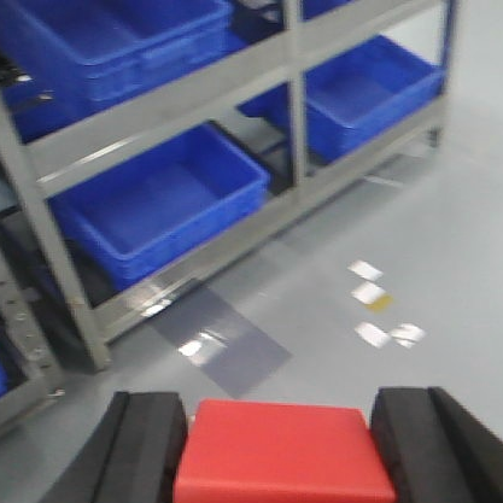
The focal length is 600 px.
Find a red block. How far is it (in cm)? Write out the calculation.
Pixel: (284, 501)
Opposite edges: (174, 489), (393, 489)
Size in the image = 393 - 174 = 219 px
True size ≈ 3.5 cm
Distance = focal length · true size / size in the image = 600 · 3.5 / 219 = 9.6 cm
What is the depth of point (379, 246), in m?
1.566
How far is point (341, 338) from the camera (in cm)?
135.7
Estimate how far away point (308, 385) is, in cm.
127.5
